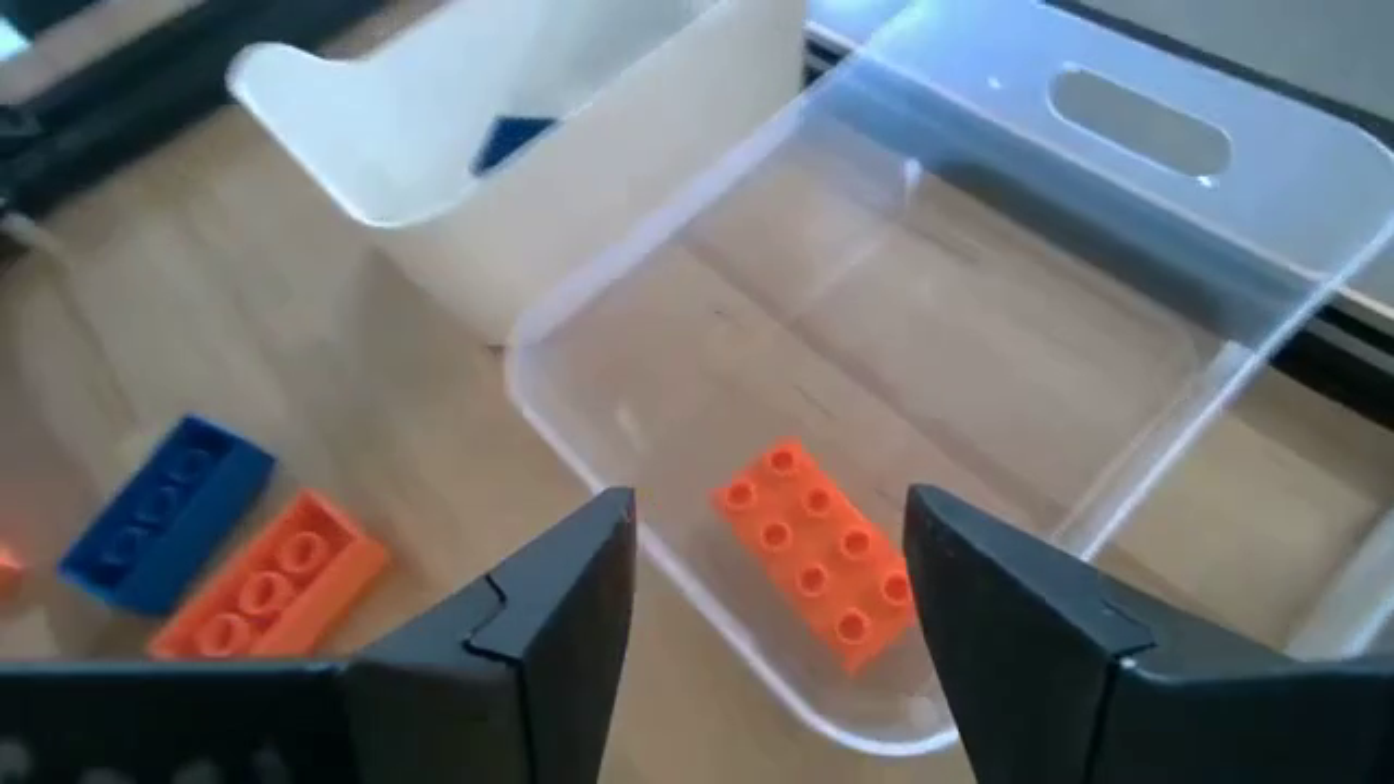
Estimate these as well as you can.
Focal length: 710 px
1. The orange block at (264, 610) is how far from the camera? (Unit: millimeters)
219 millimeters
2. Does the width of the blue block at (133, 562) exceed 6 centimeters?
no
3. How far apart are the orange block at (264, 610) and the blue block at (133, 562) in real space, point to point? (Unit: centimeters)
5.8 centimeters
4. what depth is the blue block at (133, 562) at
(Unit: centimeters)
23.5 centimeters
